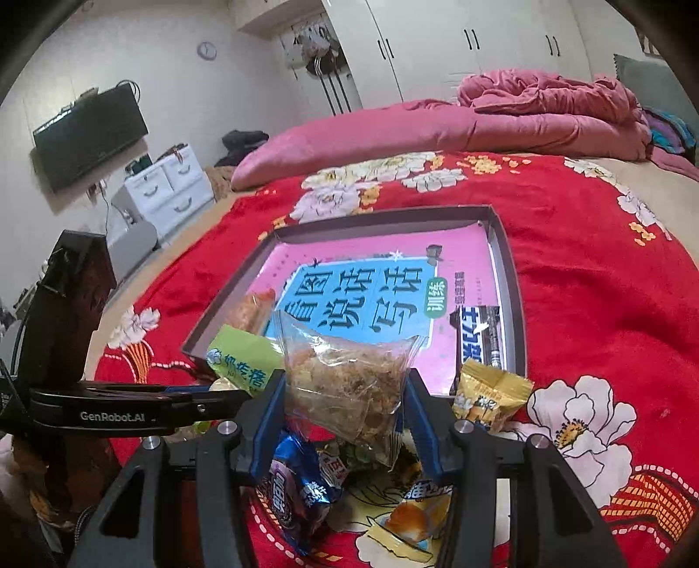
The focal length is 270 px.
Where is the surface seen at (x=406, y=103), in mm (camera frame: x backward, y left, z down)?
(-735, -214, -717)

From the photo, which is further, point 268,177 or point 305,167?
point 268,177

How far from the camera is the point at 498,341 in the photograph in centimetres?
16.0

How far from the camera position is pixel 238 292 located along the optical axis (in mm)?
320

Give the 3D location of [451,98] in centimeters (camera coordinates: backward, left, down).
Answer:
(-177.3, -95.6, -189.7)

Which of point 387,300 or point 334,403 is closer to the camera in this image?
point 334,403

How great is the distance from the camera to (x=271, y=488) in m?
0.127

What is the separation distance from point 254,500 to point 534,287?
285mm

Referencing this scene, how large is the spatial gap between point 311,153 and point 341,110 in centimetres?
285.8

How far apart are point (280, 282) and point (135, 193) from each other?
141.5 cm

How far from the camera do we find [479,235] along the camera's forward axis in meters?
0.261

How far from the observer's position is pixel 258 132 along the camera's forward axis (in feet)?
6.299

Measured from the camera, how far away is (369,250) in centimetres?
31.3

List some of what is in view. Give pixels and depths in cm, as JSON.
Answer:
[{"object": "cake pack", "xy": [415, 520], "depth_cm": 9.7}, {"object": "dark chocolate bar", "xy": [478, 331], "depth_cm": 16.9}, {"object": "blue pack", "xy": [302, 485], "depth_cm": 11.2}, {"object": "orange cracker pack", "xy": [253, 308], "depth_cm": 26.4}, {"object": "green milk snack bag", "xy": [243, 356], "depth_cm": 17.4}, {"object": "shallow dark box", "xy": [513, 279], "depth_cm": 18.2}]

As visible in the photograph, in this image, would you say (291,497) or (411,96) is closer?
(291,497)

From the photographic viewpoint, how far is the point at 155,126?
4.074 ft

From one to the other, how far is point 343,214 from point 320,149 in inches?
13.79

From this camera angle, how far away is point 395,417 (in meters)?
0.107
